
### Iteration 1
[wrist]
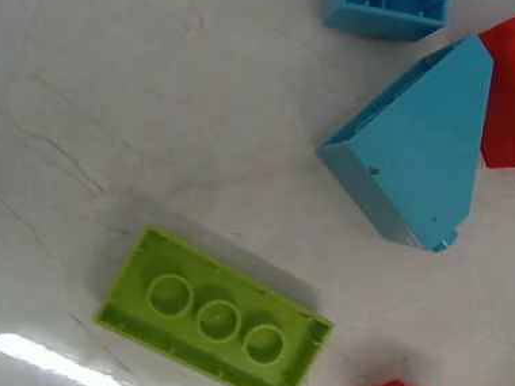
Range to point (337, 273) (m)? 0.172 meters

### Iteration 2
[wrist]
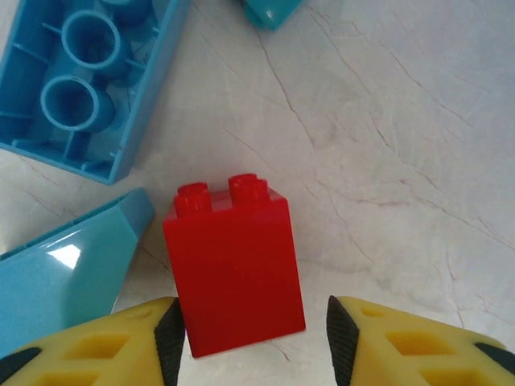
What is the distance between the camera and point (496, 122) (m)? 0.122 meters
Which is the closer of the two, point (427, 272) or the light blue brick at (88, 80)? The light blue brick at (88, 80)
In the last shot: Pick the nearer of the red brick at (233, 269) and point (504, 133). The red brick at (233, 269)

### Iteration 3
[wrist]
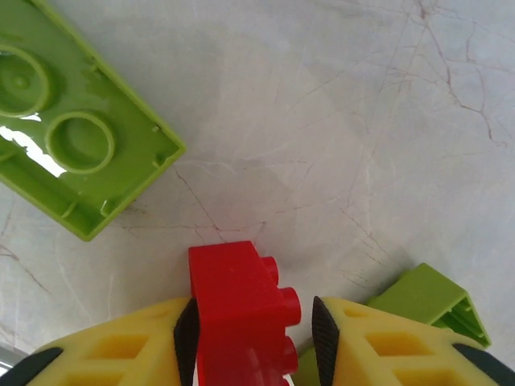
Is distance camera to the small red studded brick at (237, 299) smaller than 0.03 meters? No
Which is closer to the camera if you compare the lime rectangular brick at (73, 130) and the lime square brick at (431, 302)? The lime rectangular brick

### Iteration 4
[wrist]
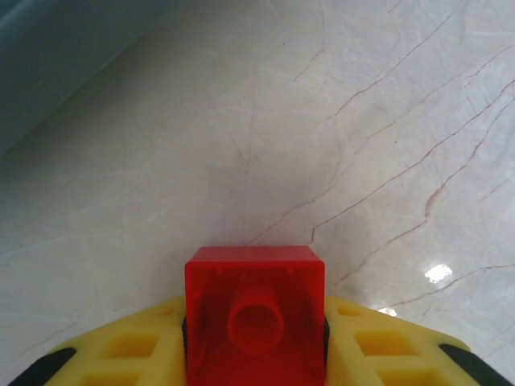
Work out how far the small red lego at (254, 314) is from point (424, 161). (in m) 0.066 meters
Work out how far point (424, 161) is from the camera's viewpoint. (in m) 0.093 meters

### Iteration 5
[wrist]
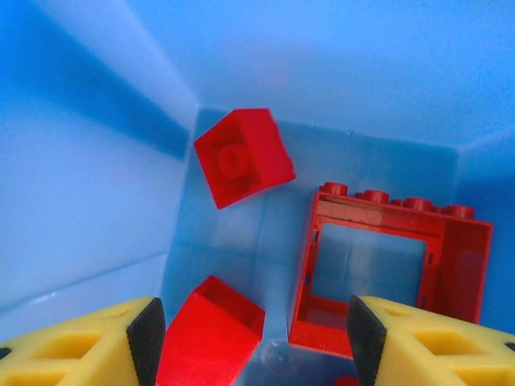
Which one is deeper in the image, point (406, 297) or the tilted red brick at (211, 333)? Point (406, 297)
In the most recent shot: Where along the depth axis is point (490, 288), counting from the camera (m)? 0.114 meters

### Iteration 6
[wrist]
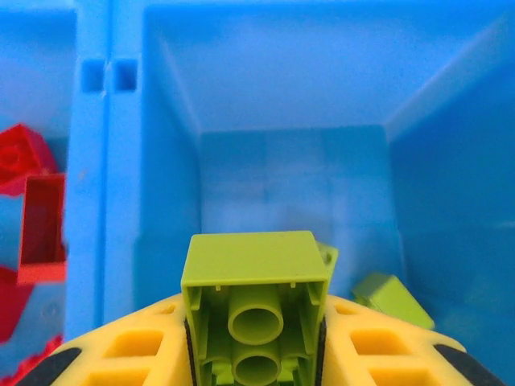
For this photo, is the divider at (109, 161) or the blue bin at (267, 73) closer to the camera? The divider
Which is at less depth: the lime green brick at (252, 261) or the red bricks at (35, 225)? The lime green brick
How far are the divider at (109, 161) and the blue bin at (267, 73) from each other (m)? 0.084 meters
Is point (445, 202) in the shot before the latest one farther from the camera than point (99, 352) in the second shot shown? Yes
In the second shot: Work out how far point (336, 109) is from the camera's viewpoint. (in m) 0.110 meters
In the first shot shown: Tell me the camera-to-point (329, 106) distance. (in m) 0.171 meters
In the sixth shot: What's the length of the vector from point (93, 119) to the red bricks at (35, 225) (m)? 0.113 meters
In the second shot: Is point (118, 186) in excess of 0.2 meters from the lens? No
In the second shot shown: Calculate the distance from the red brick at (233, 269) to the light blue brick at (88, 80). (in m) 0.062 meters
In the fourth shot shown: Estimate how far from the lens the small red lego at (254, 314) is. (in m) 0.075 meters
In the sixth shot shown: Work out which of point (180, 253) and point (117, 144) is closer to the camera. Point (117, 144)
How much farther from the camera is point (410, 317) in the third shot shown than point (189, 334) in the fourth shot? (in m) 0.034 meters
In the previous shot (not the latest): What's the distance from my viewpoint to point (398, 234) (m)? 0.142 meters
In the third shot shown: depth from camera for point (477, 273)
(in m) 0.132 meters
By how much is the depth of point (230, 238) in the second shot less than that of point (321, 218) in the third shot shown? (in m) 0.023 meters
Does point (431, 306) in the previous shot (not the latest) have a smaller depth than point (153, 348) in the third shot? No
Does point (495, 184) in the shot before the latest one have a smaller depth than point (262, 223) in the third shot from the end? No
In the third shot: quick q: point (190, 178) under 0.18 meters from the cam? Yes
